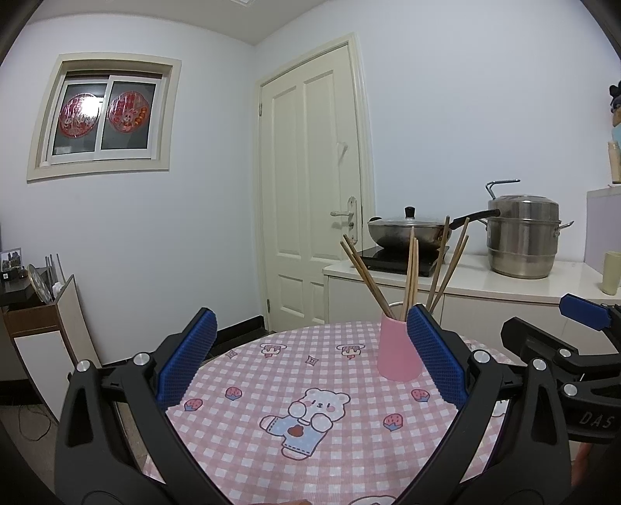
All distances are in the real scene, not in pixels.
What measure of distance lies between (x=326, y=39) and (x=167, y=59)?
111.1 cm

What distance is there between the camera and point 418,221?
2.551ft

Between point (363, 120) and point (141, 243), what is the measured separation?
144.2 centimetres

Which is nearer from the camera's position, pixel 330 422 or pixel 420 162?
pixel 330 422

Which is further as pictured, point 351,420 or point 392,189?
point 392,189

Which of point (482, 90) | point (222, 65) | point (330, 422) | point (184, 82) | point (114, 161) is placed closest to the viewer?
point (330, 422)

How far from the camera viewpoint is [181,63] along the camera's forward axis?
1.180 m

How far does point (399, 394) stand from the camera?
27.6cm

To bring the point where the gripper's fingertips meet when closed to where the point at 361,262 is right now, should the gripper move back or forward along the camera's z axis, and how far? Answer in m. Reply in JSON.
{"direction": "forward", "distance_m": 0.177}

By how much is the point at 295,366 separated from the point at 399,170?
0.978 m

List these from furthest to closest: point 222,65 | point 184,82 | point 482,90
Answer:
point 222,65 > point 184,82 > point 482,90

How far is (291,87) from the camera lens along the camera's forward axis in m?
1.419

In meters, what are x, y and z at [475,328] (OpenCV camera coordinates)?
(0.410, 0.224, 0.475)

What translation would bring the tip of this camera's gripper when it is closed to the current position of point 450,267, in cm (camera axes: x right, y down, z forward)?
(18.5, 0.2, 15.5)

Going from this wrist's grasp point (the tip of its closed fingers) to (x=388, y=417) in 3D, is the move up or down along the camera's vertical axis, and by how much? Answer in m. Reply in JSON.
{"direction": "down", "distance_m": 0.192}

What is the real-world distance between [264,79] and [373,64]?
0.937 metres

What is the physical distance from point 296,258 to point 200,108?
1258 mm

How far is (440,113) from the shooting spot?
0.870 m

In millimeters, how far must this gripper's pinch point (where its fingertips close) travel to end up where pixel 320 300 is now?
1377

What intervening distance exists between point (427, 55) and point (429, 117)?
36.8 centimetres

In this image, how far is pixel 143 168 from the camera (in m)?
1.159

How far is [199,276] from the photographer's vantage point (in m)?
1.478

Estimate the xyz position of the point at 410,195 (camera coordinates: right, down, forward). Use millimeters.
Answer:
(450, -204, 1034)

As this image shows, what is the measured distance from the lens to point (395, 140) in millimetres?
1040

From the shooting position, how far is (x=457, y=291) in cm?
50.9

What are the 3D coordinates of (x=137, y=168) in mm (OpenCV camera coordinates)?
(-1071, -436, 1135)

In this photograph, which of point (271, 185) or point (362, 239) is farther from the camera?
point (271, 185)
